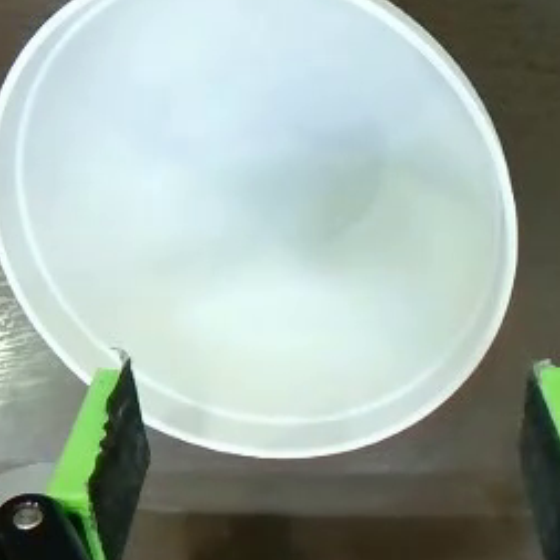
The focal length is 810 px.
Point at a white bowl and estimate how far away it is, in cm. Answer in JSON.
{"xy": [246, 175], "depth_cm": 21.2}
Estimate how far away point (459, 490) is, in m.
0.247
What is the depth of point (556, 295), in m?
0.213
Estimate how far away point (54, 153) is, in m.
0.184
